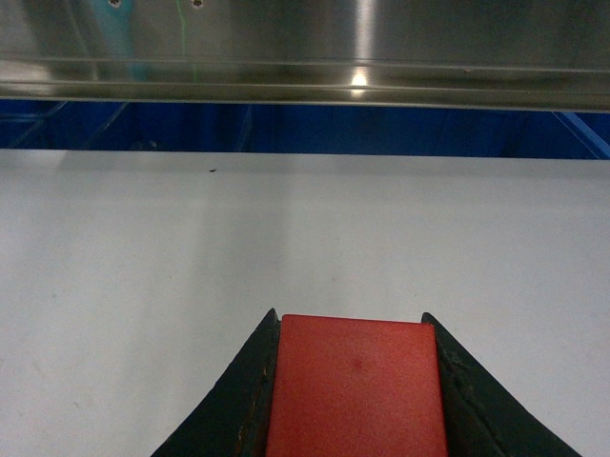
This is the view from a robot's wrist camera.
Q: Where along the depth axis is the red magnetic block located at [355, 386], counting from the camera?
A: 76 millimeters
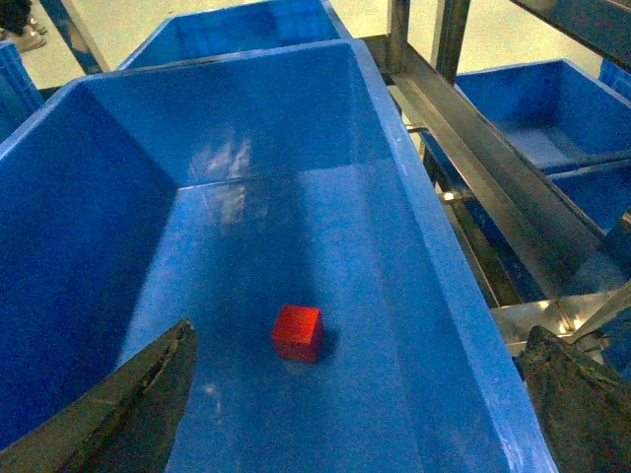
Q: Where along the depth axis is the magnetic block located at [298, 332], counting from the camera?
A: 325 millimeters
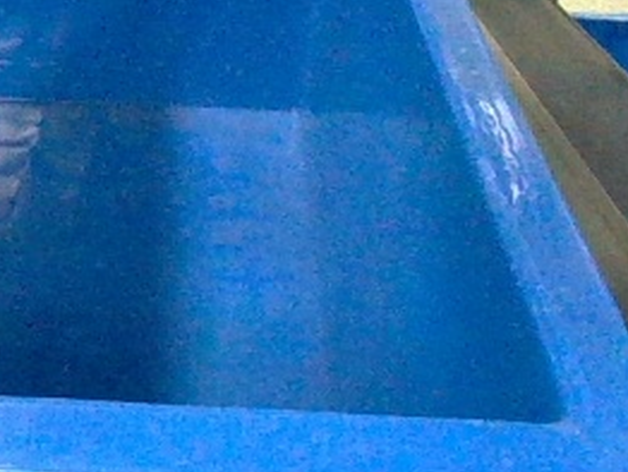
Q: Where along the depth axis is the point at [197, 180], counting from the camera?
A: 550 millimeters
